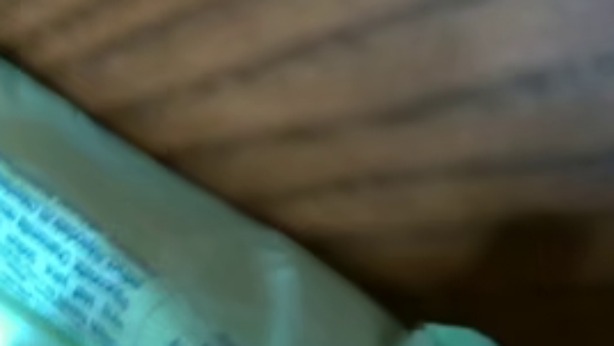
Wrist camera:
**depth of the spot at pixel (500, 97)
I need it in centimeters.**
8.3

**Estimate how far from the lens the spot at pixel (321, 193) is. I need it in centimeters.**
9.6

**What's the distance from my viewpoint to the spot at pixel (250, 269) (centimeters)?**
9.1

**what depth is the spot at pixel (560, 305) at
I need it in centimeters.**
8.6

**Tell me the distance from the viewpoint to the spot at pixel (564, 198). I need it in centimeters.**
8.3

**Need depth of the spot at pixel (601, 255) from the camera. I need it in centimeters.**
8.3

